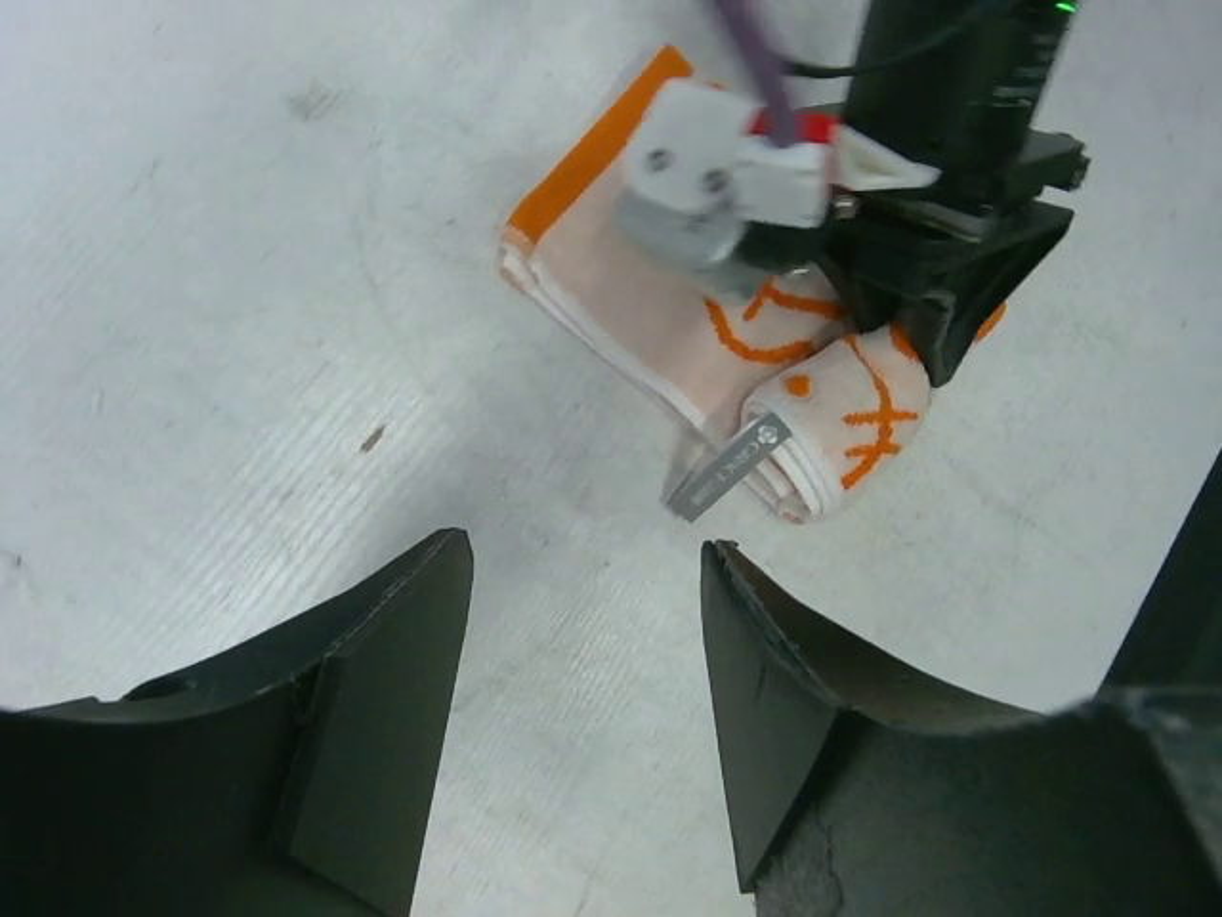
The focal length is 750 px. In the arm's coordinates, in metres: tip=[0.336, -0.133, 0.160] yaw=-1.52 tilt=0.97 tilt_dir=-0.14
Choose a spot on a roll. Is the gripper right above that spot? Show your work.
Roll: pixel (850, 411)
Spot straight below the gripper: (501, 532)
Error right in the picture ~ 0.127 m
Error up in the picture ~ 0.047 m
Picture right, in the arm's axes = (cos(yaw), sin(yaw)) = (cos(-1.52), sin(-1.52)) = (0.051, -0.999)
Picture up, in the arm's axes = (-sin(yaw), cos(yaw)) = (0.999, 0.051)
Move = error right * picture right + error up * picture up = 0.127 * (0.051, -0.999) + 0.047 * (0.999, 0.051) = (0.053, -0.124) m
Goal = tip + move = (0.336, -0.133) + (0.053, -0.124) = (0.389, -0.257) m
Length of the move = sqrt(0.053**2 + (-0.124)**2) = 0.135 m
Lined up (within 0.02 m)? 0.135 >= 0.02, so no
